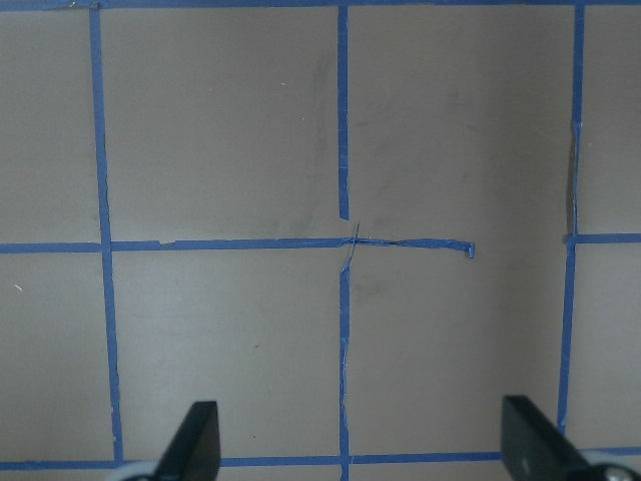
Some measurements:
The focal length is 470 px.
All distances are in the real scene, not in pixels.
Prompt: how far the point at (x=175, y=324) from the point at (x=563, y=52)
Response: 18.9 in.

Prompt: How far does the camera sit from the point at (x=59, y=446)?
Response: 19.6 in.

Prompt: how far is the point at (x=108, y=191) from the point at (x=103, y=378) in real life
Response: 7.7 in.

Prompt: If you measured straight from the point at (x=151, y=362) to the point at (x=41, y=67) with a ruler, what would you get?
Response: 12.4 in.

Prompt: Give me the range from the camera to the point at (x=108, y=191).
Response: 18.5 in.

